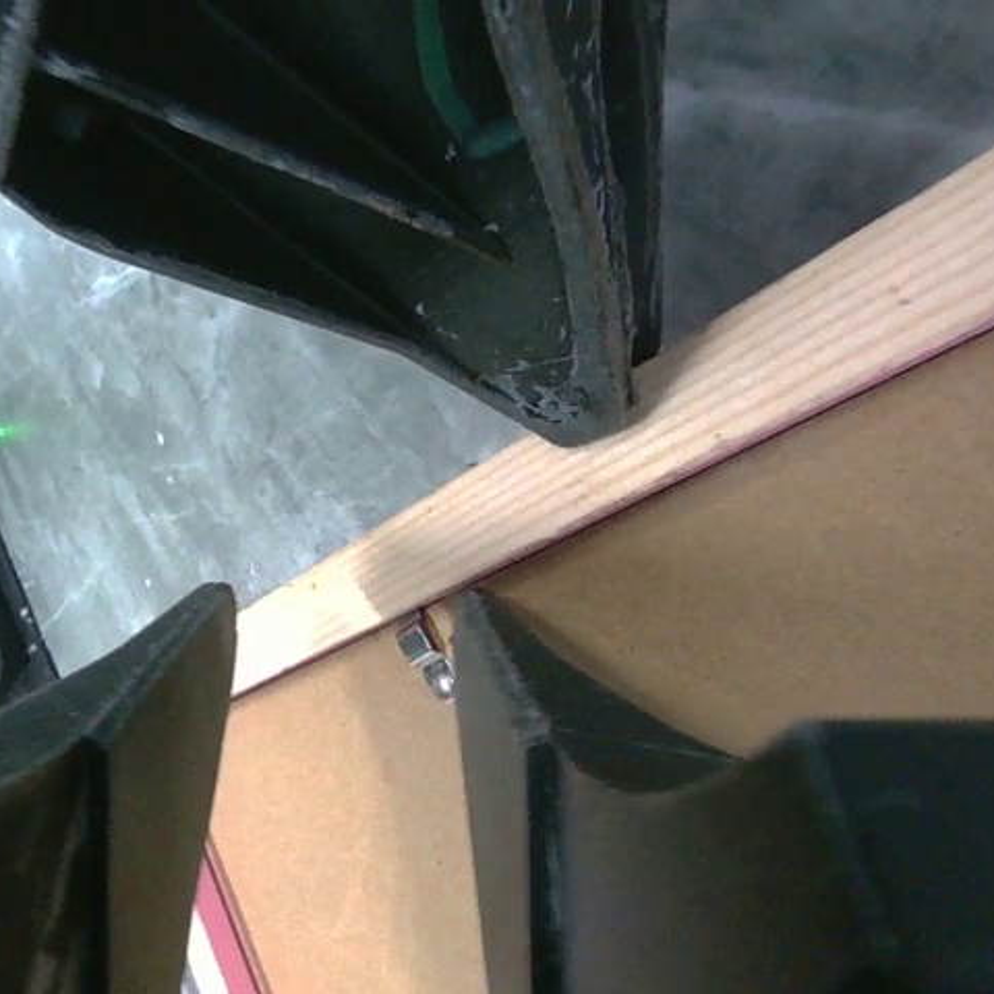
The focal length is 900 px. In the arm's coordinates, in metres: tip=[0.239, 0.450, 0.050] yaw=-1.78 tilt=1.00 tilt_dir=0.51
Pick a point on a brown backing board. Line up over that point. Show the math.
Brown backing board: at (963, 553)
Going straight down, the gripper lands at: (399, 589)
Error right in the picture: about 0.082 m
Error up in the picture: about 0.019 m
Picture right, in the arm's axes = (cos(yaw), sin(yaw)) = (cos(-1.78), sin(-1.78)) = (-0.208, -0.978)
Picture up, in the arm's axes = (-sin(yaw), cos(yaw)) = (0.978, -0.208)
Move = error right * picture right + error up * picture up = 0.082 * (-0.208, -0.978) + 0.019 * (0.978, -0.208) = (0.002, -0.084) m
Goal = tip + move = (0.239, 0.450) + (0.002, -0.084) = (0.241, 0.366) m
Length of the move = sqrt(0.002^2 + (-0.084)^2) = 0.084 m
Already lined up (within 0.02 m)? 0.084 >= 0.02, so no
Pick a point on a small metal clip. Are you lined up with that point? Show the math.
Small metal clip: at (425, 661)
Going straight down, the gripper lands at: (399, 589)
Error right in the picture: about -0.002 m
Error up in the picture: about -0.017 m
Picture right, in the arm's axes = (cos(yaw), sin(yaw)) = (cos(-1.78), sin(-1.78)) = (-0.208, -0.978)
Picture up, in the arm's axes = (-sin(yaw), cos(yaw)) = (0.978, -0.208)
Move = error right * picture right + error up * picture up = -0.002 * (-0.208, -0.978) + (-0.017) * (0.978, -0.208) = (-0.016, 0.005) m
Goal = tip + move = (0.239, 0.450) + (-0.016, 0.005) = (0.223, 0.455) m
Length of the move = sqrt((-0.016)^2 + 0.005^2) = 0.017 m
Lined up (within 0.02 m)? 0.017 < 0.02, so yes
